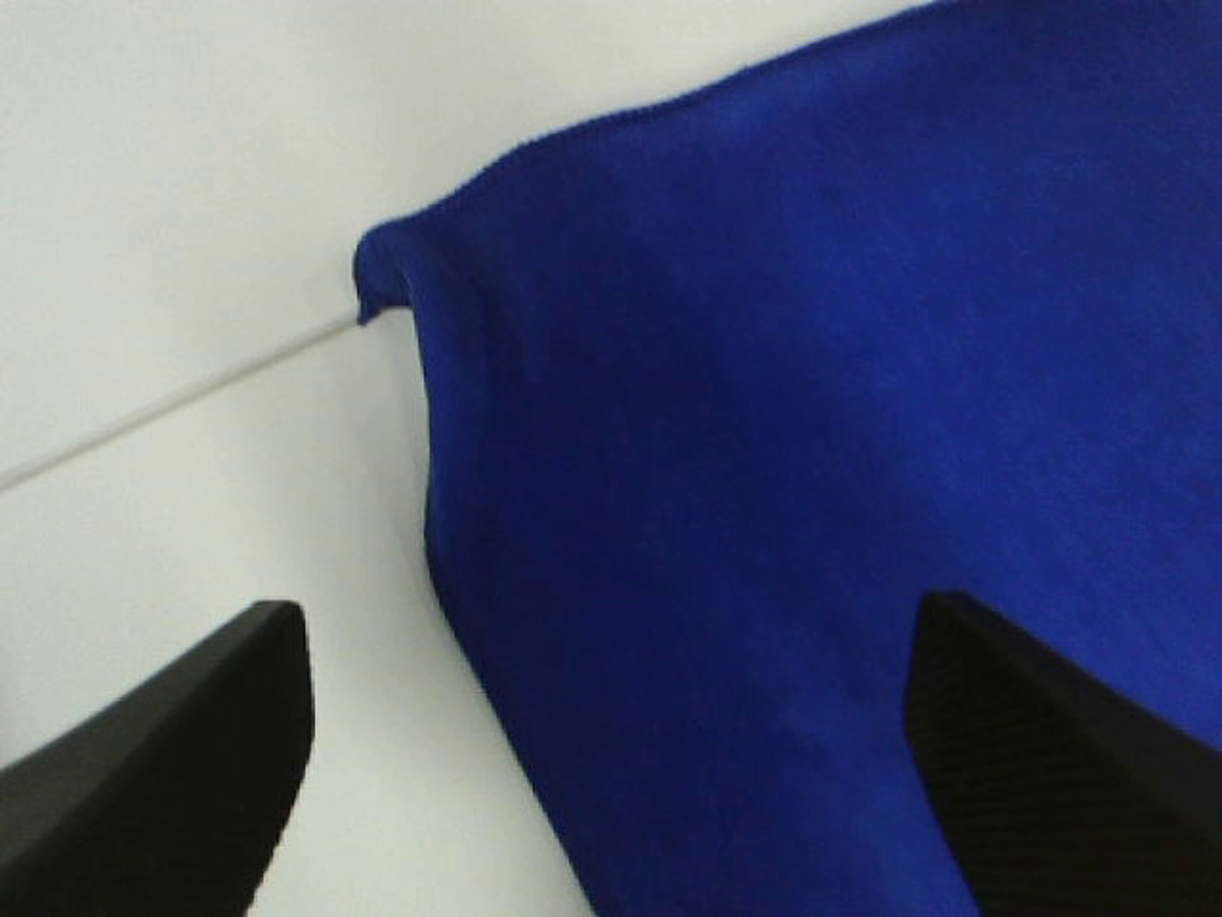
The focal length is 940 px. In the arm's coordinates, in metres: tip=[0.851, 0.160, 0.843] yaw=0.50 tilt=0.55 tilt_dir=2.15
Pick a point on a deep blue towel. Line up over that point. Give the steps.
Deep blue towel: at (799, 344)
Where the gripper would land: (617, 631)
Gap right in the image ≈ 0.047 m
Gap up in the image ≈ 0.073 m
Image right, in the arm's axes = (cos(yaw), sin(yaw)) = (cos(0.50), sin(0.50)) = (0.878, 0.479)
Image up, in the arm's axes = (-sin(yaw), cos(yaw)) = (-0.479, 0.878)
Move = gap right · image right + gap up · image up = 0.047 · (0.878, 0.479) + 0.073 · (-0.479, 0.878) = (0.006, 0.087) m
New position = tip + move = (0.851, 0.160) + (0.006, 0.087) = (0.857, 0.247) m
Distance to move = √(0.006² + 0.087²) = 0.087 m
Lined up before the move (within 0.02 m)? 0.087 ≥ 0.02, so no
